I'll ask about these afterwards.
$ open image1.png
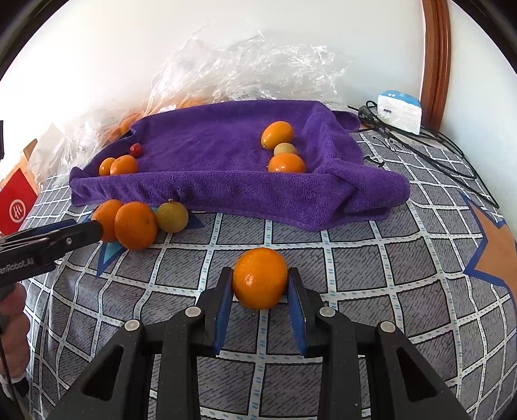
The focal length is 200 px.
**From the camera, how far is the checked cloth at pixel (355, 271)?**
4.8 inches.

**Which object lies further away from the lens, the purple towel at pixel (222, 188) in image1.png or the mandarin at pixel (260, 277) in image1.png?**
The purple towel.

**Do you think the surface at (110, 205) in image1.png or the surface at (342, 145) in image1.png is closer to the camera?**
The surface at (110, 205) in image1.png.

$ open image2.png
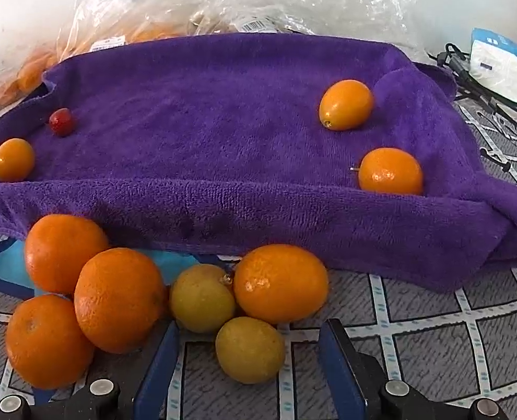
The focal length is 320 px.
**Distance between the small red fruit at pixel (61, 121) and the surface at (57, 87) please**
2.4 inches.

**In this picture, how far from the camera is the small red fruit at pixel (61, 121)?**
8.4 inches.

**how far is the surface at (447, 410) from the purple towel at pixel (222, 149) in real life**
6.8 inches.

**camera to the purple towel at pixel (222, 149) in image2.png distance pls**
7.6 inches.

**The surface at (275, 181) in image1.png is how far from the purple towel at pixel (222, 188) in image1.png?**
1.6 inches.

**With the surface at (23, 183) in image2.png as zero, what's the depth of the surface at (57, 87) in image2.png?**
4.1 inches.

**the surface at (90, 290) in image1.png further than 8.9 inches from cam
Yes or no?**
No.

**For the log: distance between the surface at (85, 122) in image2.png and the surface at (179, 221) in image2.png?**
6.6 inches.

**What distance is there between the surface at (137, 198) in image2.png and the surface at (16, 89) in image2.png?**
14.1 inches.

